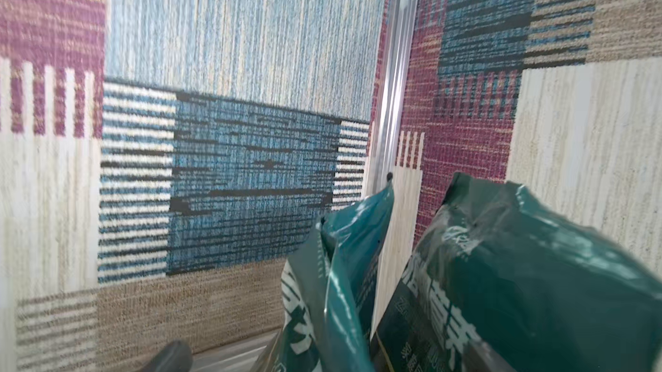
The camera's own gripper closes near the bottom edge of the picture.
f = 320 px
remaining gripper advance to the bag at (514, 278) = 4.1 cm
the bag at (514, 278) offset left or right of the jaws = 7.8 cm right
